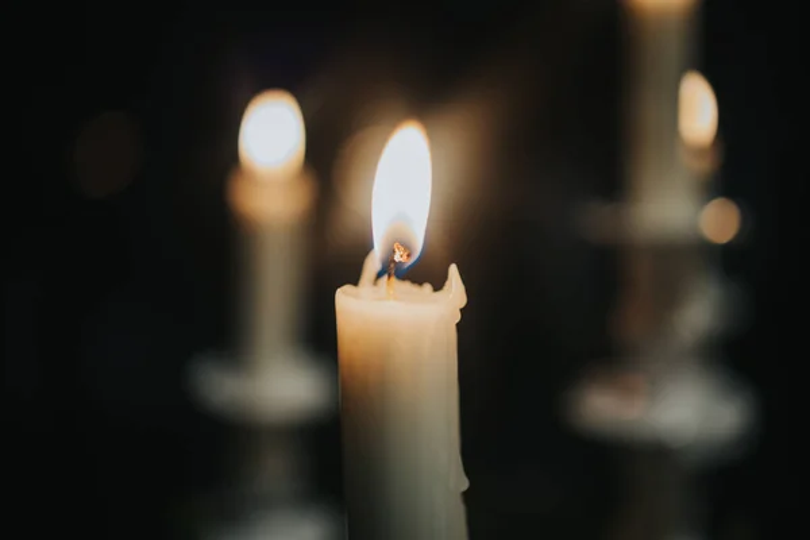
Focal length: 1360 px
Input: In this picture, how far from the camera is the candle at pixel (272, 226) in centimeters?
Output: 41.2 centimetres, roughly.
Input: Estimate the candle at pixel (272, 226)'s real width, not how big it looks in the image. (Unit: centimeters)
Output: Probably around 2.1 centimetres.
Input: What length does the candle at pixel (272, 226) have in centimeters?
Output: Around 8.5 centimetres long.
